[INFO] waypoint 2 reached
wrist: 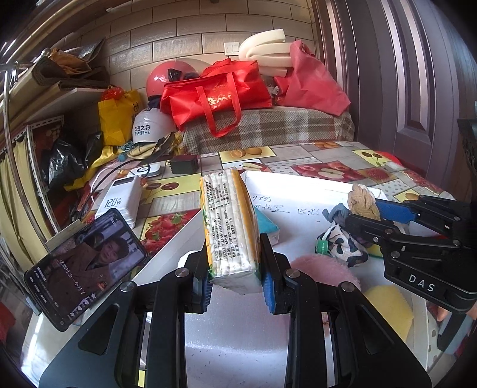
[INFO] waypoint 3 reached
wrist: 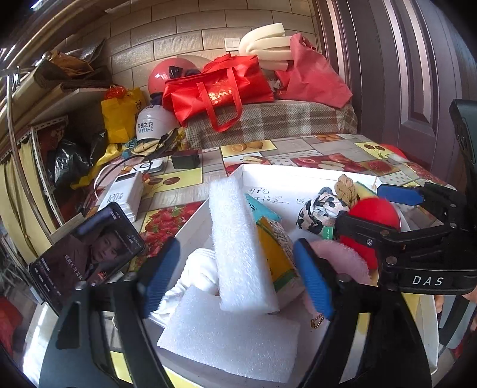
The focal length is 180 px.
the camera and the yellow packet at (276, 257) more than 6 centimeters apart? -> Yep
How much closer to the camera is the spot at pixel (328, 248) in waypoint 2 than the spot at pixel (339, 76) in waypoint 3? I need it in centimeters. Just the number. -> 40.9
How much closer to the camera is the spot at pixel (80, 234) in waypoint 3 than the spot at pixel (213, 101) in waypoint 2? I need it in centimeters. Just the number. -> 42.5
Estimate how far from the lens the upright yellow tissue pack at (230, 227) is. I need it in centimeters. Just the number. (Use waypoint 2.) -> 9.2
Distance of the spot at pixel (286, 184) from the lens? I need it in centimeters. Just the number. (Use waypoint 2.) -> 29.6
